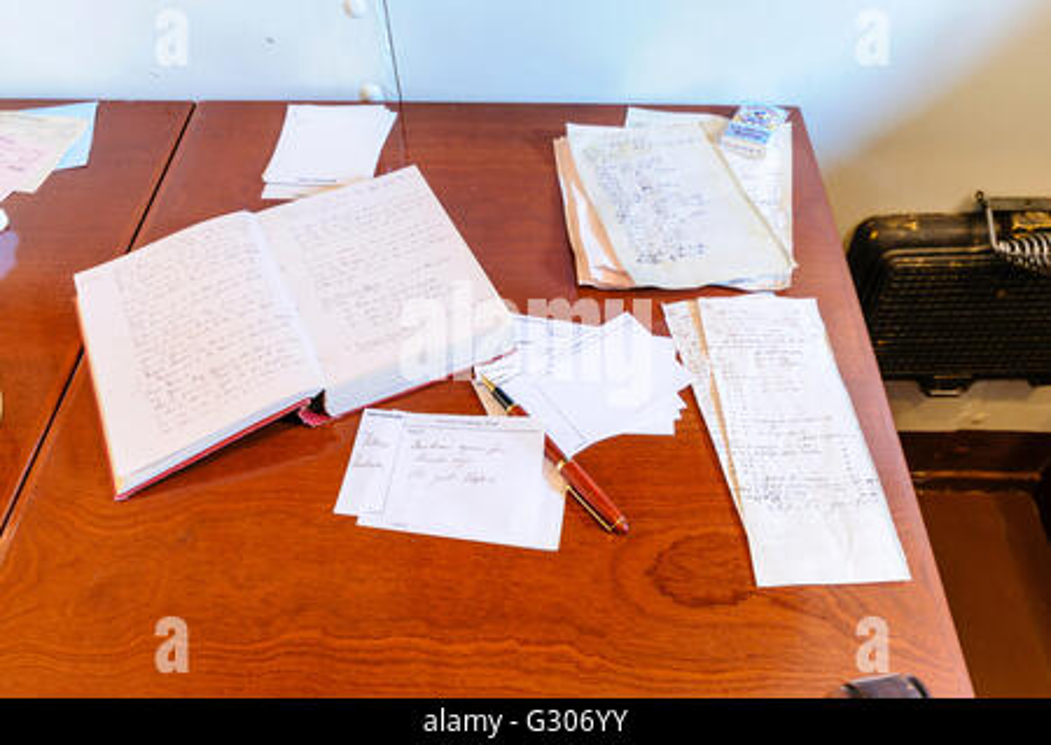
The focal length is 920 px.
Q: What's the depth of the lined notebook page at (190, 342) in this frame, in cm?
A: 70.7
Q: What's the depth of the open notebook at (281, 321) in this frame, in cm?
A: 71.4
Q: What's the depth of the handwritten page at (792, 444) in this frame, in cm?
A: 69.4
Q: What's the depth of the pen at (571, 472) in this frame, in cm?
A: 67.2
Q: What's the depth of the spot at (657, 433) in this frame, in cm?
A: 70.5
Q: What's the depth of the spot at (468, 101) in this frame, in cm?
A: 98.6
